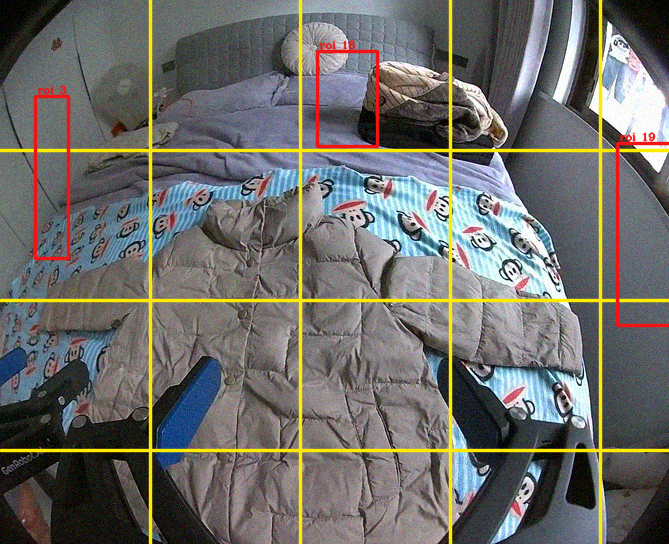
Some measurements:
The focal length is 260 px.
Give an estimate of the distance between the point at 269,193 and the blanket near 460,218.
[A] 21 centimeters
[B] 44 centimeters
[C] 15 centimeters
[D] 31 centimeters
[B] 44 centimeters

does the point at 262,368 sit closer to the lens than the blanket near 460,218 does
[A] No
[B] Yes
[B] Yes

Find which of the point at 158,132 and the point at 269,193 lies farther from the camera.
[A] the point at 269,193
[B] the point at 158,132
[B] the point at 158,132

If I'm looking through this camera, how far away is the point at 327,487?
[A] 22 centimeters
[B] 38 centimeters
[A] 22 centimeters

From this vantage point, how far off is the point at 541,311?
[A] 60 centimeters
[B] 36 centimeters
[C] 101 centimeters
[B] 36 centimeters

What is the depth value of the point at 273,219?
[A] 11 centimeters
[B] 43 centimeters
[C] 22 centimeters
[B] 43 centimeters

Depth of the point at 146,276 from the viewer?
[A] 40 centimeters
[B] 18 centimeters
[A] 40 centimeters

